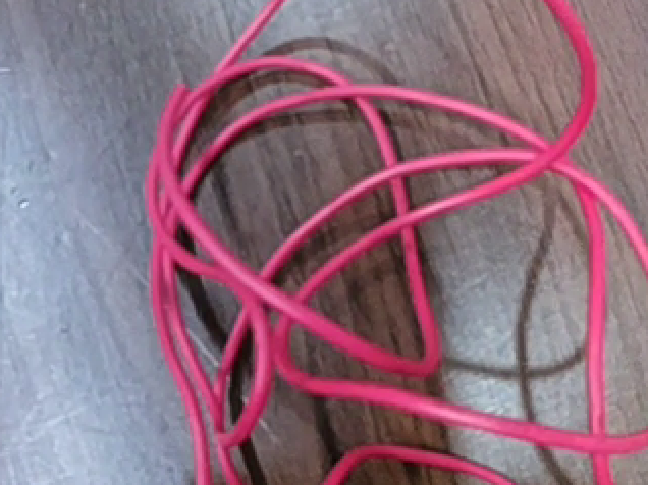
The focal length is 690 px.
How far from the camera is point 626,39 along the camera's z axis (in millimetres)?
105

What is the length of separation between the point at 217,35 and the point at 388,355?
59 millimetres

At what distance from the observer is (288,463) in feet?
0.34

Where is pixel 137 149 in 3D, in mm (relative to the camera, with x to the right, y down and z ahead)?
(-31, -15, 110)

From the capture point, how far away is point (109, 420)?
10.6 centimetres

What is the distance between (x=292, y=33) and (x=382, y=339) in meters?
0.05

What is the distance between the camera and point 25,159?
0.11 metres

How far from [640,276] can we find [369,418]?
48mm

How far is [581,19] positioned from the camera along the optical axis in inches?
4.18

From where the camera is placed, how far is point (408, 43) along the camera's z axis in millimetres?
108

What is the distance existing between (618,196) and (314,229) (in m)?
0.05

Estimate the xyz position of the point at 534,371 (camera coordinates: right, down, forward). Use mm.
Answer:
(32, 20, 102)

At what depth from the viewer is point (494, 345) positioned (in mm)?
102

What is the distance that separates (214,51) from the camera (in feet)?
0.36

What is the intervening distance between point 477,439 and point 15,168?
89 mm

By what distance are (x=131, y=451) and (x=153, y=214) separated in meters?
0.04

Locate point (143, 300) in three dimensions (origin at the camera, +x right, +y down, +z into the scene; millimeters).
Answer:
(-29, 9, 107)

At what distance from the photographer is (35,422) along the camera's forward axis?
107 millimetres
